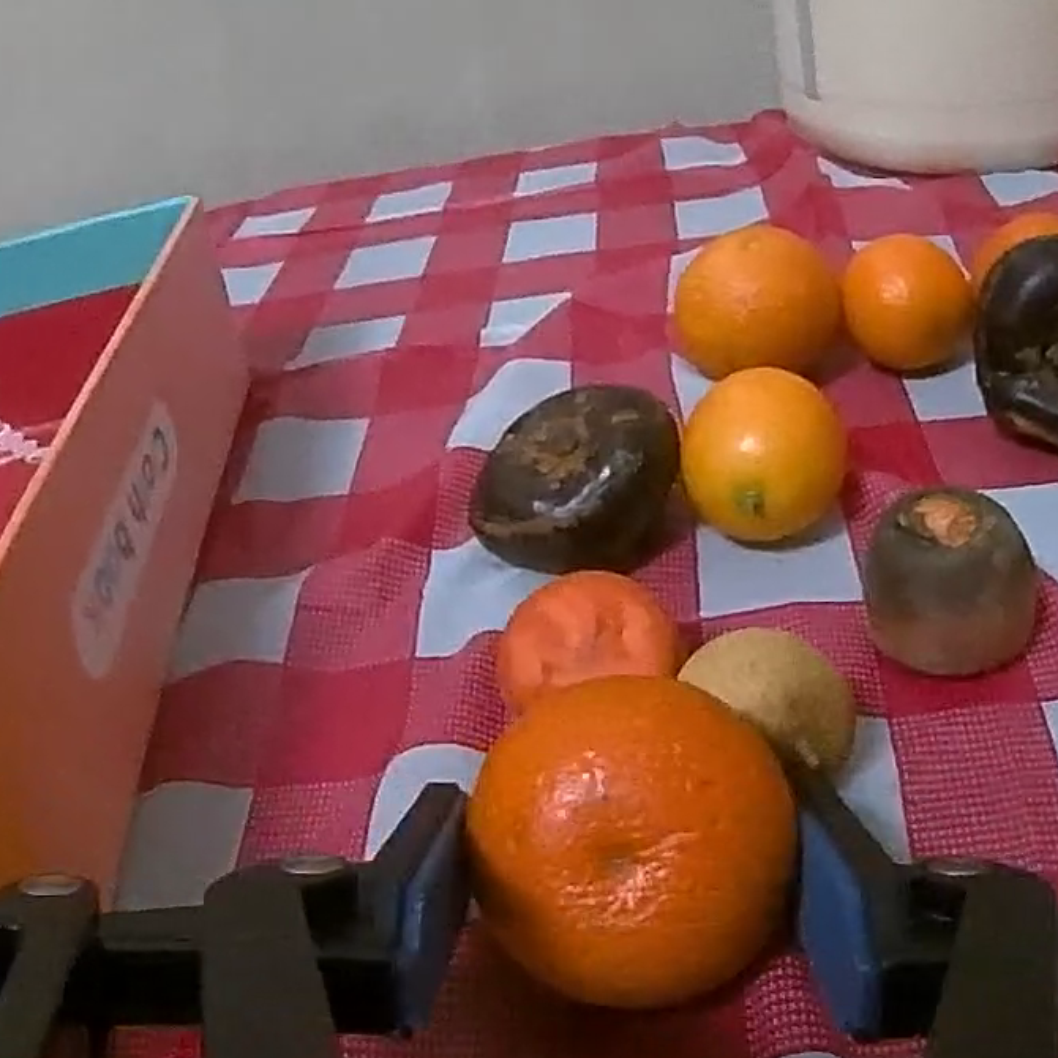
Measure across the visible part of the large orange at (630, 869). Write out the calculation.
True span ≈ 3.8 cm
Endpoints: (630, 678), (630, 1006)
Span in pixels = 1006 − 678 = 328 px
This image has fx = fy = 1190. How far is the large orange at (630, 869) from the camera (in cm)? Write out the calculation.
Depth = focal length × true span ÷ span in pixels = 1190 × 3.8 ÷ 328 = 13.8 cm
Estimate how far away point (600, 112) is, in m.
0.494
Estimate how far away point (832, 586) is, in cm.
21.4
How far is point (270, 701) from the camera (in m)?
0.207
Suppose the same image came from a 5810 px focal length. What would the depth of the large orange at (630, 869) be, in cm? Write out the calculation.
Depth = focal length × true span ÷ span in pixels = 5810 × 3.8 ÷ 328 = 67.3 cm
